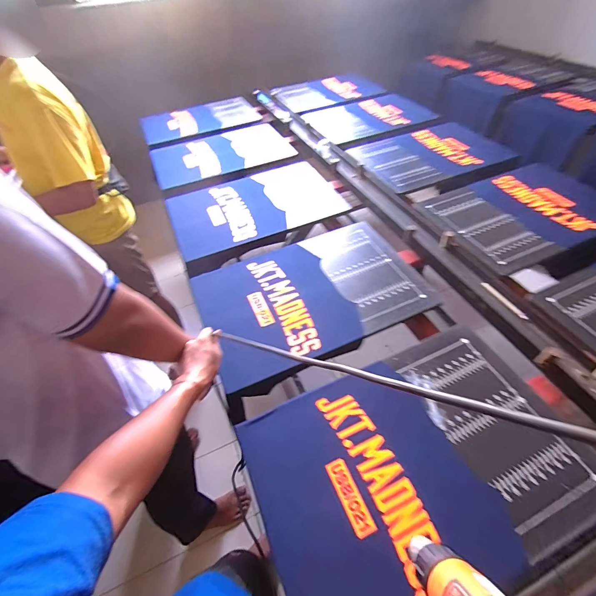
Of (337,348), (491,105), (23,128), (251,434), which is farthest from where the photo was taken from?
(491,105)

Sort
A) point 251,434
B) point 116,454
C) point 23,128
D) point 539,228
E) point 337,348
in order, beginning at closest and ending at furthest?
point 116,454, point 251,434, point 337,348, point 23,128, point 539,228

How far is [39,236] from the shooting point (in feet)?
1.08

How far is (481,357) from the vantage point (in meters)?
0.73

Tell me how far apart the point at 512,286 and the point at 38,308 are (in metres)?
1.04

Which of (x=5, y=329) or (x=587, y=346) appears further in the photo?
(x=587, y=346)

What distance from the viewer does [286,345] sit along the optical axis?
0.79 meters

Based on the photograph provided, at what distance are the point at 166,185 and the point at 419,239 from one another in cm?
103.6

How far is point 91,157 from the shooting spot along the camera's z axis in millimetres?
1059

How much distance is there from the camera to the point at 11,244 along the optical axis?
30.8 cm

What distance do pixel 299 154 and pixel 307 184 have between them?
0.27 meters

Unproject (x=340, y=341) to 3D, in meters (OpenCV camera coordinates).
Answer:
(0.105, 0.107, 0.779)

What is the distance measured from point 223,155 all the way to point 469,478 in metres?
1.55

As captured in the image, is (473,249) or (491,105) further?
(491,105)

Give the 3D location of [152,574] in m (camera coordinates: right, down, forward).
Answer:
(-0.561, 1.063, 1.219)

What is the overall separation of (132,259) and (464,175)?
144.6 centimetres

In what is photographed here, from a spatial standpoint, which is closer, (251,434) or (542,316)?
(251,434)

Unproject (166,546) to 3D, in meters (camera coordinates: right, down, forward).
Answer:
(-0.522, 0.987, 1.257)

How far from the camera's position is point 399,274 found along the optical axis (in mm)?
920

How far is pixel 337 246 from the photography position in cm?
102.2

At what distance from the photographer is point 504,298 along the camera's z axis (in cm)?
83.0

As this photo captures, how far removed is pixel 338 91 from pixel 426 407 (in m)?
2.14

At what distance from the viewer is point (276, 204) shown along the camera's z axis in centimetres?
120.8
